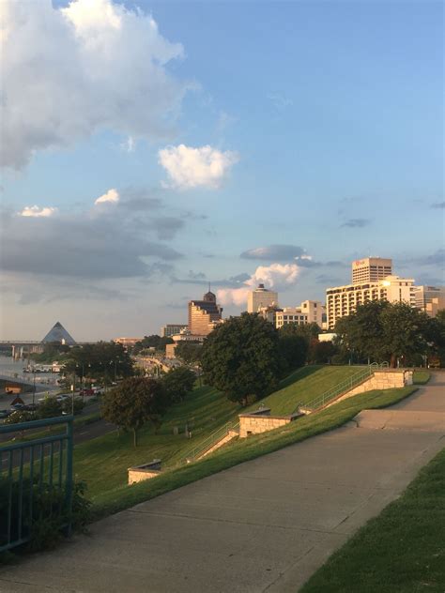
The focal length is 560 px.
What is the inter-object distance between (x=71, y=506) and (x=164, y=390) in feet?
120

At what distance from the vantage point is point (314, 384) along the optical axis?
1578 inches

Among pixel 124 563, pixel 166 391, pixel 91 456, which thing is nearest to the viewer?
pixel 124 563

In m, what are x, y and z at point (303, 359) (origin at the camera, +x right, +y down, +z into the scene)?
(8.69, 6.78, 59.69)

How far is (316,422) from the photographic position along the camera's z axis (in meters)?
15.0

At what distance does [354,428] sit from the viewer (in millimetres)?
14359

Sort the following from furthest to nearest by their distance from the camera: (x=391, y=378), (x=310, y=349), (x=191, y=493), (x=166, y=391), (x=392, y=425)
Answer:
(x=310, y=349) → (x=166, y=391) → (x=391, y=378) → (x=392, y=425) → (x=191, y=493)

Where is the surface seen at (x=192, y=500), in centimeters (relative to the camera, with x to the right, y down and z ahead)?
(-37, 253, 690)

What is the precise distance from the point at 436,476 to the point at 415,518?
232 cm

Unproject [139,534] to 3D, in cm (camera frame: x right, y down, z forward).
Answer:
(-82, 234, 548)

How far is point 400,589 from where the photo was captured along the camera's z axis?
3.94 meters

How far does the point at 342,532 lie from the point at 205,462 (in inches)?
207

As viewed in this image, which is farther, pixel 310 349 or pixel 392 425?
pixel 310 349

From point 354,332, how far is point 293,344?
15921 millimetres

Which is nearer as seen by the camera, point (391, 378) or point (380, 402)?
point (380, 402)

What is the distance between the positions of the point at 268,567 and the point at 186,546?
860 millimetres

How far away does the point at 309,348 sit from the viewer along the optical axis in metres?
71.4

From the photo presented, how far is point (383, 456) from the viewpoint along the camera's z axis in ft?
33.3

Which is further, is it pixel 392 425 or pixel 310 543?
pixel 392 425

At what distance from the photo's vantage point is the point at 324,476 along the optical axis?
329 inches

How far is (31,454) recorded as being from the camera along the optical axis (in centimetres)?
518

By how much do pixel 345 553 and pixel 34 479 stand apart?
2.92 m

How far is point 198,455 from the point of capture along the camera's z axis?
2530 centimetres
